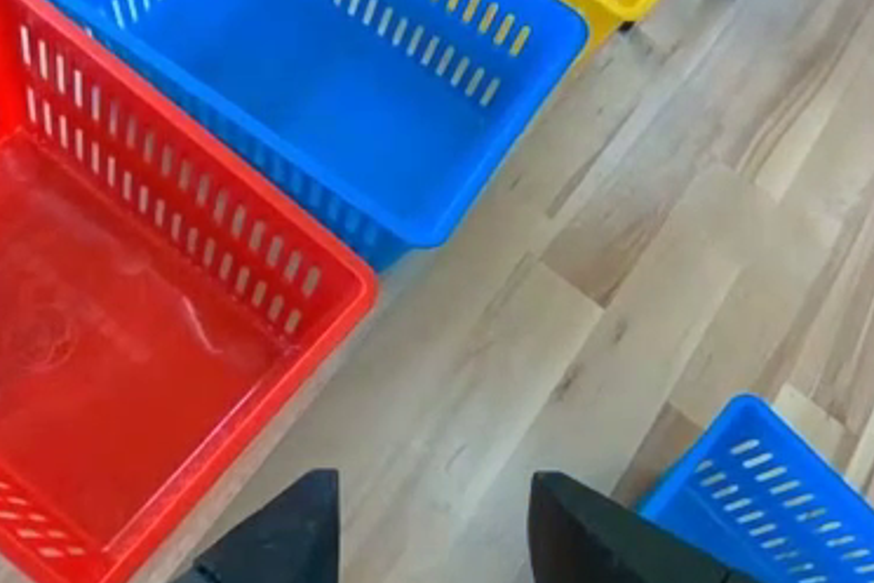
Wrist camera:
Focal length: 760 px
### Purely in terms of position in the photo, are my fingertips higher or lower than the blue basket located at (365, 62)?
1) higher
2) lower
2)

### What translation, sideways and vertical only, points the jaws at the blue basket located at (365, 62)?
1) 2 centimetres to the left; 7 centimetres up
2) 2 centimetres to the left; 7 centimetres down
1)

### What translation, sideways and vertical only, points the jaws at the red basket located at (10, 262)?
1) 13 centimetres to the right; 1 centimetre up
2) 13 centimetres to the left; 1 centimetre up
2)

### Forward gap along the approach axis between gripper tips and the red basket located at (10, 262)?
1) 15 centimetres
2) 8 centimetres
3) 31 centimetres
1)

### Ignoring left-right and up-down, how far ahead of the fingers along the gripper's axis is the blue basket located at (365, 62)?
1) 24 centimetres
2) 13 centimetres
1)

